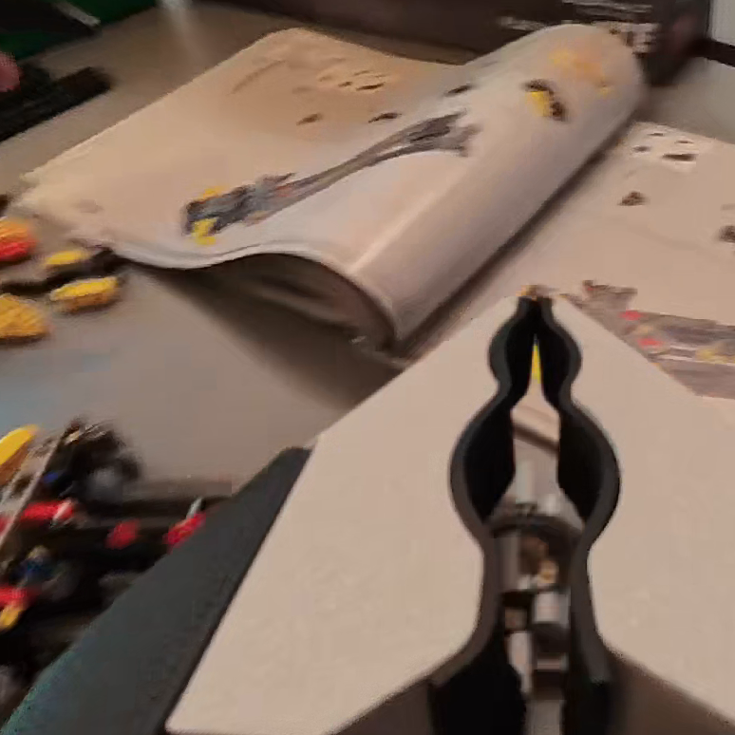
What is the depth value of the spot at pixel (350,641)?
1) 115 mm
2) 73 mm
2) 73 mm
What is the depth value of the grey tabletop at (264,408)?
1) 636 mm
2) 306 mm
2) 306 mm
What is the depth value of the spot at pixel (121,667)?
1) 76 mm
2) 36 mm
1) 76 mm
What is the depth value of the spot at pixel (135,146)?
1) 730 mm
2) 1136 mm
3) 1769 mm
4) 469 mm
4) 469 mm
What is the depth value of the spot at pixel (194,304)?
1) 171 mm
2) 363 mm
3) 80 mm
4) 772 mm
2) 363 mm
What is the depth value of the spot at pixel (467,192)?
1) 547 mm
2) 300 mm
2) 300 mm
